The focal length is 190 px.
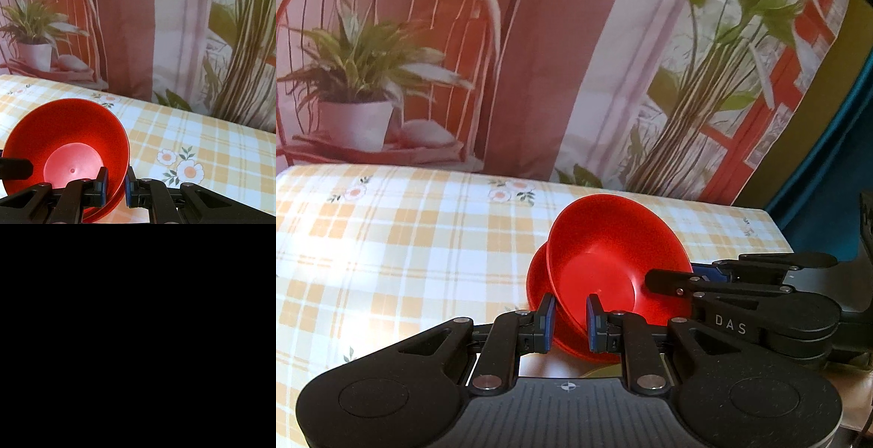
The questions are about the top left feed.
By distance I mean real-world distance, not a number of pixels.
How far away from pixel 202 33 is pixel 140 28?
11.4 cm

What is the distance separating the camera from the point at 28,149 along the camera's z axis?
0.542 ft

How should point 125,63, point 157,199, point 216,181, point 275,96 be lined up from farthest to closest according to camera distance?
point 125,63, point 275,96, point 216,181, point 157,199

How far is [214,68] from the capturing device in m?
0.322

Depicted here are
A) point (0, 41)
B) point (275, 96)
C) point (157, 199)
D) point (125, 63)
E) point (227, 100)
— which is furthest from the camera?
point (0, 41)

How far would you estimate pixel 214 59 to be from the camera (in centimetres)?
31.2

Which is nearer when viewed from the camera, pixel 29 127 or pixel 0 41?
pixel 29 127

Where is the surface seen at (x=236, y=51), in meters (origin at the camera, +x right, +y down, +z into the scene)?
(0.170, -0.104, 0.284)

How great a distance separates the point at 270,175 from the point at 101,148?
249mm

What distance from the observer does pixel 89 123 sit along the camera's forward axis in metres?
0.179

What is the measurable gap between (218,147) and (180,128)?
6.7cm

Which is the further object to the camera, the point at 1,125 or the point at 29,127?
the point at 1,125

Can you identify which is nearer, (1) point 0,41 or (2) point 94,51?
(2) point 94,51

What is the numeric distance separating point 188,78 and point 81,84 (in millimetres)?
272

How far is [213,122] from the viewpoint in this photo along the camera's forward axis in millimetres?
316

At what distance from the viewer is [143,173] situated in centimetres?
23.8

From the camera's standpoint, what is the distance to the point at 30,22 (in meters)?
0.389

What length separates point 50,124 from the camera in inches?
7.00

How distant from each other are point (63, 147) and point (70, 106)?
0.047 m

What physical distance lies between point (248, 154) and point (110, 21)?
336mm

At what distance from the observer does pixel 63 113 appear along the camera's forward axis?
17.7cm

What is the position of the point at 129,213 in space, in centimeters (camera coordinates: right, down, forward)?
(-0.7, 11.7, 19.8)

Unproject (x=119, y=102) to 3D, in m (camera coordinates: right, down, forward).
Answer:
(-0.034, -0.018, 0.348)
